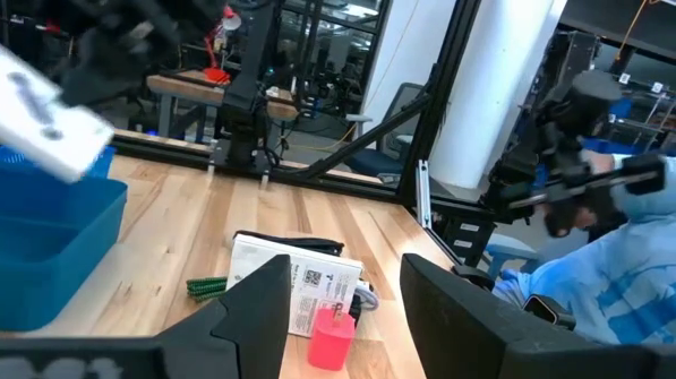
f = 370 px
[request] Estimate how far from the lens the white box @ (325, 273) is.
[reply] About 33.3 cm from the camera.
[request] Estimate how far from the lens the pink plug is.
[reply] About 31.1 cm from the camera.
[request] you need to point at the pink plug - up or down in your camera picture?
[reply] Move down in the image.
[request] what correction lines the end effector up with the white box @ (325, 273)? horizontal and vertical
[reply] 0.2 cm left and 11.4 cm down should do it.
